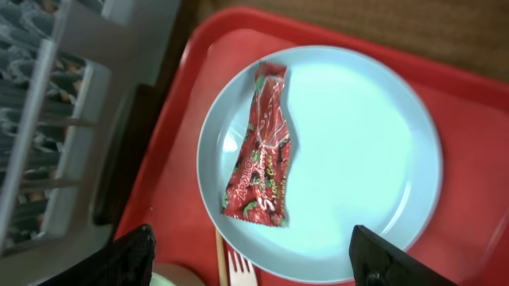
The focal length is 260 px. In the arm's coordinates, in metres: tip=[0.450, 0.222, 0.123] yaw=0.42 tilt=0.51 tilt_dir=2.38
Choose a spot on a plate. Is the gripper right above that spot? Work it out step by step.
Plate: at (364, 173)
Where the gripper would land: (282, 189)
Error right in the image ≈ 0.065 m
Error up in the image ≈ 0.015 m
Image right, in the arm's axes = (cos(yaw), sin(yaw)) = (cos(0.42), sin(0.42)) = (0.913, 0.408)
Image up, in the arm's axes = (-sin(yaw), cos(yaw)) = (-0.408, 0.913)
Move = error right * image right + error up * image up = 0.065 * (0.913, 0.408) + 0.015 * (-0.408, 0.913) = (0.053, 0.040) m
Goal = tip + move = (0.450, 0.222) + (0.053, 0.040) = (0.503, 0.262) m
Distance to move = sqrt(0.053^2 + 0.040^2) = 0.066 m
Lined up (within 0.02 m)? 0.066 >= 0.02, so no
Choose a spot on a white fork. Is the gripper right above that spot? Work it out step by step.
White fork: at (241, 275)
Where the gripper would land: (282, 189)
Error right in the image ≈ -0.037 m
Error up in the image ≈ -0.079 m
Image right, in the arm's axes = (cos(yaw), sin(yaw)) = (cos(0.42), sin(0.42)) = (0.913, 0.408)
Image up, in the arm's axes = (-sin(yaw), cos(yaw)) = (-0.408, 0.913)
Move = error right * image right + error up * image up = -0.037 * (0.913, 0.408) + (-0.079) * (-0.408, 0.913) = (-0.002, -0.087) m
Goal = tip + move = (0.450, 0.222) + (-0.002, -0.087) = (0.448, 0.135) m
Distance to move = sqrt((-0.002)^2 + (-0.087)^2) = 0.087 m
Lined up (within 0.02 m)? 0.087 >= 0.02, so no
